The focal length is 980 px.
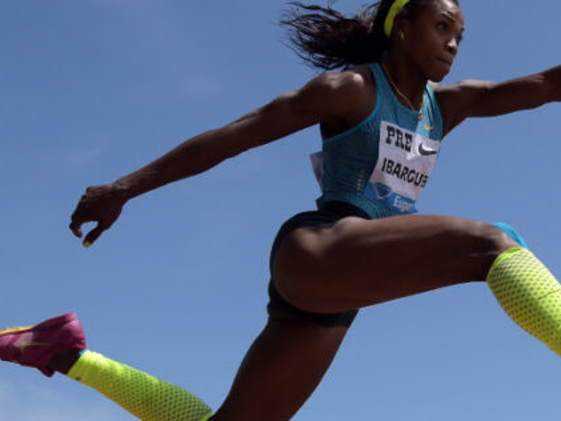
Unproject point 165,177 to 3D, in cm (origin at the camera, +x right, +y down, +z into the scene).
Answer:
(-34, -10, 307)

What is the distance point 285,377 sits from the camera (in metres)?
3.40

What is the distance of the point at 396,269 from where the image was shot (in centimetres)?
272

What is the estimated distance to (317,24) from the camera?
13.5 ft

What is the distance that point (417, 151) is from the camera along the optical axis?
329 centimetres

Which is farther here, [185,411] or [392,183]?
[185,411]

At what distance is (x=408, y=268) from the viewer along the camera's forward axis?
8.86ft

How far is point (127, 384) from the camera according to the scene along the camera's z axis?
4.04 m

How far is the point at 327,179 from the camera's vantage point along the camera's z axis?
3.24 m

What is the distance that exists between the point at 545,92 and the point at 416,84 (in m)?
0.60

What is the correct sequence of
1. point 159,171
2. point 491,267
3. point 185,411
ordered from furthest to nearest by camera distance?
point 185,411 > point 159,171 > point 491,267

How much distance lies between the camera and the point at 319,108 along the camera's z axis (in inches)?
121

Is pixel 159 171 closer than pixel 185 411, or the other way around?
pixel 159 171

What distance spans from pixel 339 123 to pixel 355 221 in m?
0.51

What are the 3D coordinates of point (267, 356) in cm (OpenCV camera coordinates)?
(-5, 50, 340)

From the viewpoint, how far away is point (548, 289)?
8.28ft

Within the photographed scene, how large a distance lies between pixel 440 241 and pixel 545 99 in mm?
1274

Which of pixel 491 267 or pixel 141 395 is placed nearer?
pixel 491 267

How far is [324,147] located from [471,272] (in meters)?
0.83

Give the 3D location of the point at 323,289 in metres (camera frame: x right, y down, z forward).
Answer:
(0.12, 0.23, 2.88)

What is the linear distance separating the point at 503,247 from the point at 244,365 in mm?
1222

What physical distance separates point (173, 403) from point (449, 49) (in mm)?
1729

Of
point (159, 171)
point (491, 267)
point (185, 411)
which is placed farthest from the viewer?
point (185, 411)
